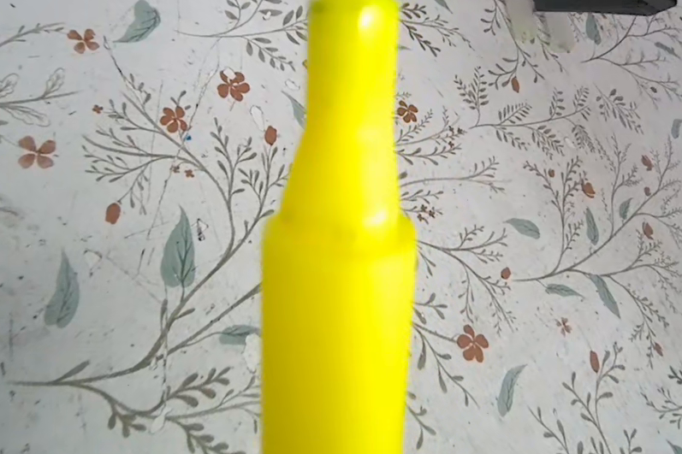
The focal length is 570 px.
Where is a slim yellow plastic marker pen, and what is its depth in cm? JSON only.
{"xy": [338, 241], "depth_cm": 5.2}
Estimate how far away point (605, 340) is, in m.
0.335
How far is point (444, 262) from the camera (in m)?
0.300
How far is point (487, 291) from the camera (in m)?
0.306
